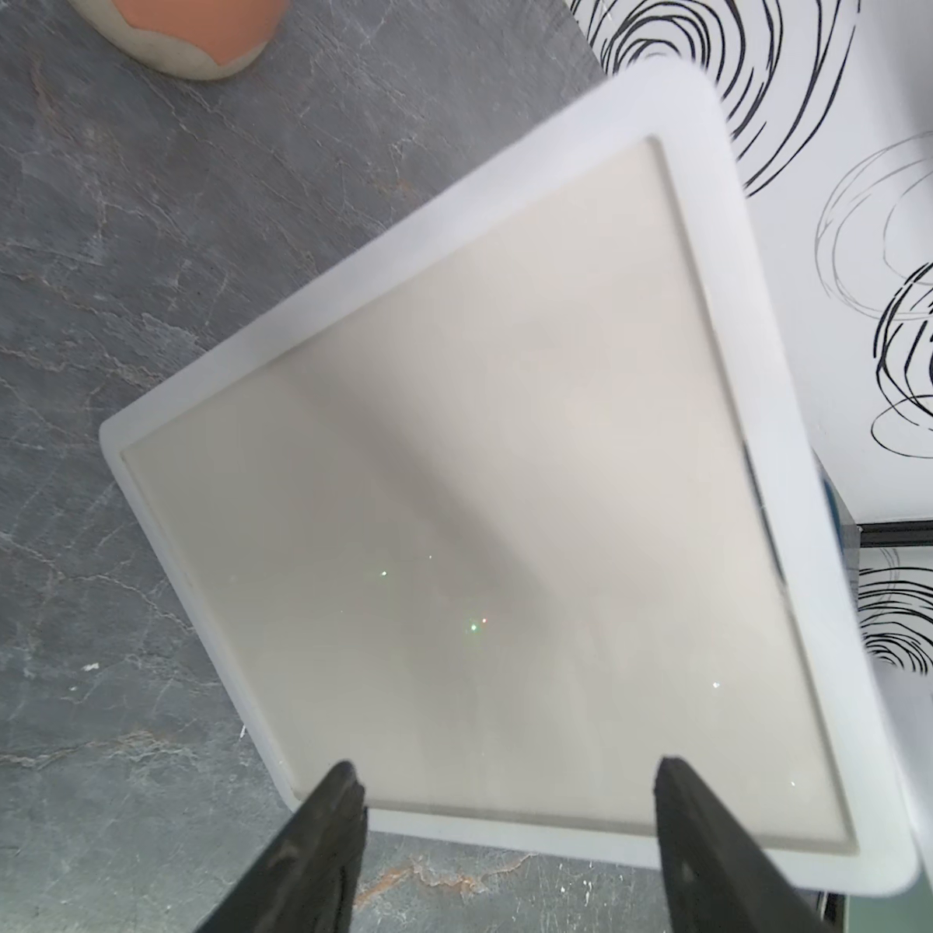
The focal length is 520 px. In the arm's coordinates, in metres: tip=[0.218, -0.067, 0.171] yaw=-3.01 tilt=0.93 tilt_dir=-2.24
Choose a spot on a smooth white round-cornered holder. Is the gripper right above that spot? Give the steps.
Smooth white round-cornered holder: pixel (447, 480)
Going straight down, the gripper lands at: (253, 655)
Gap right in the picture ≈ 0.012 m
Gap up in the picture ≈ 0.053 m
Picture right, in the arm's axes = (cos(yaw), sin(yaw)) = (cos(-3.01), sin(-3.01)) = (-0.991, -0.131)
Picture up, in the arm's axes = (-sin(yaw), cos(yaw)) = (0.131, -0.991)
Move = gap right × picture right + gap up × picture up = 0.012 × (-0.991, -0.131) + 0.053 × (0.131, -0.991) = (-0.005, -0.054) m
Goal = tip + move = (0.218, -0.067) + (-0.005, -0.054) = (0.213, -0.121) m
Length of the move = √((-0.005)² + (-0.054)²) = 0.054 m
Lined up (within 0.02 m)? 0.054 ≥ 0.02, so no
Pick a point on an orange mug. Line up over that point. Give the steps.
Orange mug: pixel (198, 40)
Going straight down, the gripper lands at: (253, 655)
Gap right in the picture ≈ -0.030 m
Gap up in the picture ≈ 0.222 m
Picture right, in the arm's axes = (cos(yaw), sin(yaw)) = (cos(-3.01), sin(-3.01)) = (-0.991, -0.131)
Picture up, in the arm's axes = (-sin(yaw), cos(yaw)) = (0.131, -0.991)
Move = gap right × picture right + gap up × picture up = -0.030 × (-0.991, -0.131) + 0.222 × (0.131, -0.991) = (0.059, -0.216) m
Goal = tip + move = (0.218, -0.067) + (0.059, -0.216) = (0.277, -0.283) m
Length of the move = √(0.059² + (-0.216)²) = 0.224 m
Lined up before the move (within 0.02 m)? 0.224 ≥ 0.02, so no
